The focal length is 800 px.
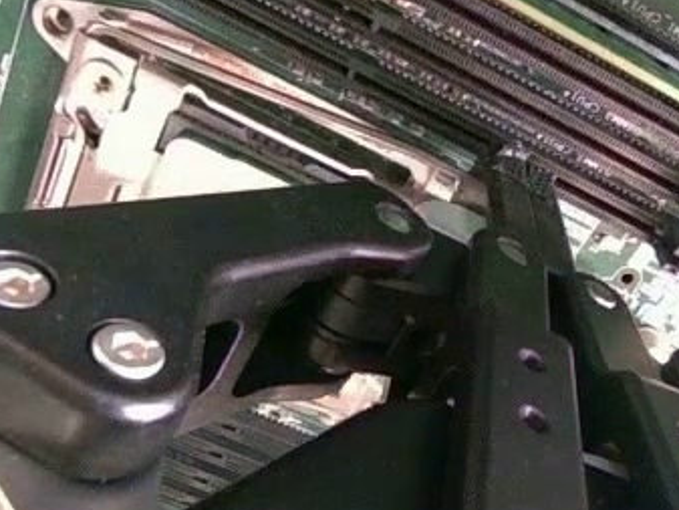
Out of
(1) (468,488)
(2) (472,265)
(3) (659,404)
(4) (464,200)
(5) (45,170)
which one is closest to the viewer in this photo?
(1) (468,488)

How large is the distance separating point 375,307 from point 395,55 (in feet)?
0.189

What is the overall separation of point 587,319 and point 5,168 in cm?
12.7

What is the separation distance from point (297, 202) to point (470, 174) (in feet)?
0.167

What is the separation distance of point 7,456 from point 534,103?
108mm

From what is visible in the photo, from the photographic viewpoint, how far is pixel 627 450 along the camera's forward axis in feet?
0.296

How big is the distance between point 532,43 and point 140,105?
75 millimetres

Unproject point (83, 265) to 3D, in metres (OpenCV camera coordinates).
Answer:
(-0.025, 0.001, 0.084)

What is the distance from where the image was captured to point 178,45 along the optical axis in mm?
156

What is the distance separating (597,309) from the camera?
11.5 cm

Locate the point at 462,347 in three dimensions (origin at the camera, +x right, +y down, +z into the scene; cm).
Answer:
(1.5, 1.1, 9.8)

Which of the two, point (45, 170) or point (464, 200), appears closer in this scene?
point (464, 200)

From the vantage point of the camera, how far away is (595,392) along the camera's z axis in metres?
0.101

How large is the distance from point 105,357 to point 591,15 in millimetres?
94

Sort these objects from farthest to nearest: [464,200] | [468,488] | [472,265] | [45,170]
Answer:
[45,170], [464,200], [472,265], [468,488]

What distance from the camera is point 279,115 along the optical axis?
160mm

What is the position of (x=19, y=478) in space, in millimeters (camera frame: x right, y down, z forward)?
(-27, 19, 73)

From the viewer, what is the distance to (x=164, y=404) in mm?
74

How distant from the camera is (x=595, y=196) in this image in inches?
6.05

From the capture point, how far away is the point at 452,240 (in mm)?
125

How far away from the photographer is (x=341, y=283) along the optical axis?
0.362 feet

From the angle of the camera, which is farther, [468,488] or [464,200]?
[464,200]
